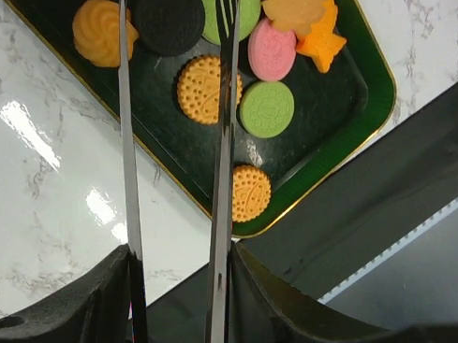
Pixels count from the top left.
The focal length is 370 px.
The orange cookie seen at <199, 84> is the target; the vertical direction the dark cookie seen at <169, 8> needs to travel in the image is down.
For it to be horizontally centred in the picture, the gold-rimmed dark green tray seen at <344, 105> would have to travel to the left.
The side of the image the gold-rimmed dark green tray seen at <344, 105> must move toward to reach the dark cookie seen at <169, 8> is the left.
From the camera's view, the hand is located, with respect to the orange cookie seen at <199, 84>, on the left.
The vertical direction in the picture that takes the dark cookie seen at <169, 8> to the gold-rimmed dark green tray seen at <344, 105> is down.
